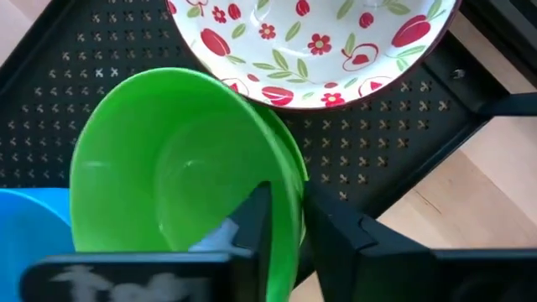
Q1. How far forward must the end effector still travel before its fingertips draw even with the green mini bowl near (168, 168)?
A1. Roughly 5.3 cm.

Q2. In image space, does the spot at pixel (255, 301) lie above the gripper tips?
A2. No.

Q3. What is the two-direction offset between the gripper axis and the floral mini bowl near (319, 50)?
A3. Right 1.8 cm, up 5.4 cm.

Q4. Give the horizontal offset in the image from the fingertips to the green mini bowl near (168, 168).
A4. Left 7.0 cm.

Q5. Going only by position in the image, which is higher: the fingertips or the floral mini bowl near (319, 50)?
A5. The floral mini bowl near (319, 50).

